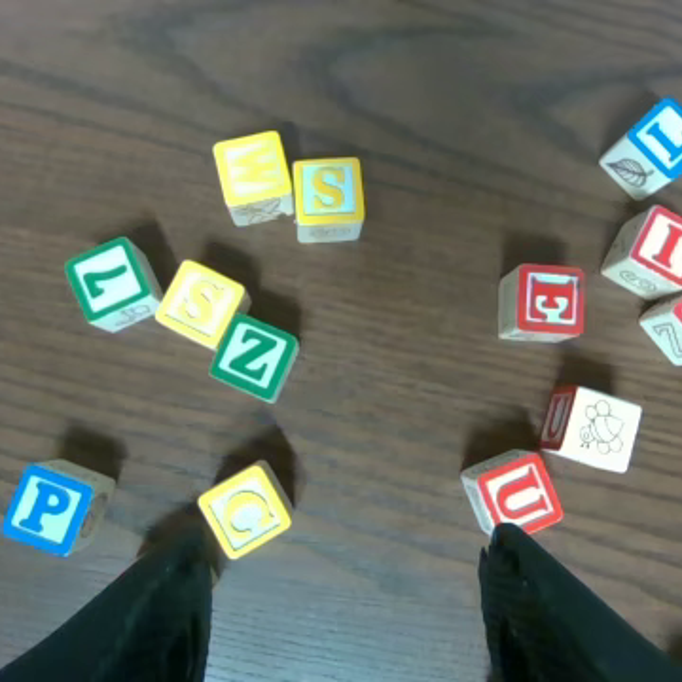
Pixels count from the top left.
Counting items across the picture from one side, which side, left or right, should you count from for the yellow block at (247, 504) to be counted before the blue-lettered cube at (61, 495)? right
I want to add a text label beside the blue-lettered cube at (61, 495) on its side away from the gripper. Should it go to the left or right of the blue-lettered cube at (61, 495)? left
